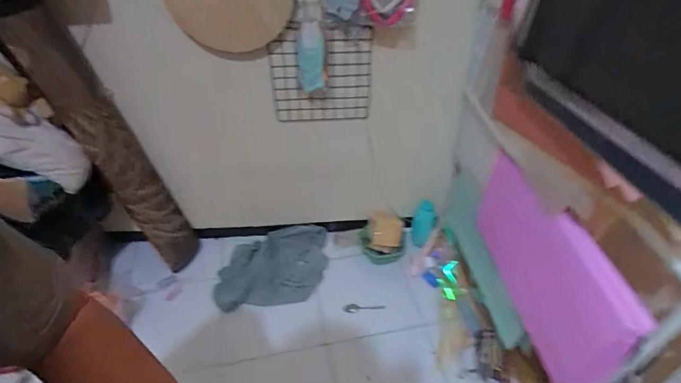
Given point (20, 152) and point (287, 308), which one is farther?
point (287, 308)

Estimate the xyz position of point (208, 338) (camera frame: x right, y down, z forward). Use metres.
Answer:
(-0.509, 0.568, 1.524)

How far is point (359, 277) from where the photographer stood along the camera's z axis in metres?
1.685

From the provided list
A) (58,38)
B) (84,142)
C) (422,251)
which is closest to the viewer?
(58,38)

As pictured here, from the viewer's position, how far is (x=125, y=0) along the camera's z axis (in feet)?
3.870

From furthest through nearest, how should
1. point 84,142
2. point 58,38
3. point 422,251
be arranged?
1. point 422,251
2. point 84,142
3. point 58,38

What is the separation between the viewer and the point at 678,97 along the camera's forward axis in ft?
3.568

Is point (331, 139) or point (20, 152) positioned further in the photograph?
point (331, 139)

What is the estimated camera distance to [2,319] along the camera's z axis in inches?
13.53

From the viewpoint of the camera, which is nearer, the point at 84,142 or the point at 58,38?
the point at 58,38

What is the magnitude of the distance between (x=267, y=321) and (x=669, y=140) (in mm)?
1495

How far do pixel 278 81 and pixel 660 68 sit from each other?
1075 mm

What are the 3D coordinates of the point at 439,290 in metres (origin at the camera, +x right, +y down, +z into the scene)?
(0.413, 0.413, 1.637)

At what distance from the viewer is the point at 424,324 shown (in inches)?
60.41

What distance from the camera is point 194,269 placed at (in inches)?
65.30

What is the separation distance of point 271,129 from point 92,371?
3.895ft

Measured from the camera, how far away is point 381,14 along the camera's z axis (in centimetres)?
110.8

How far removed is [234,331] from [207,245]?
41.3cm

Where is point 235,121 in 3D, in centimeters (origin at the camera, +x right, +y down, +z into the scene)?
(-39.7, -26.3, 148.9)

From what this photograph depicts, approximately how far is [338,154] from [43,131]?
38.24 inches

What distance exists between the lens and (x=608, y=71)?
1049mm

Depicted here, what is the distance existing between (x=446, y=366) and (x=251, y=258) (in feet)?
2.901

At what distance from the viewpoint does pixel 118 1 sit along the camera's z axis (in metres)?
1.192
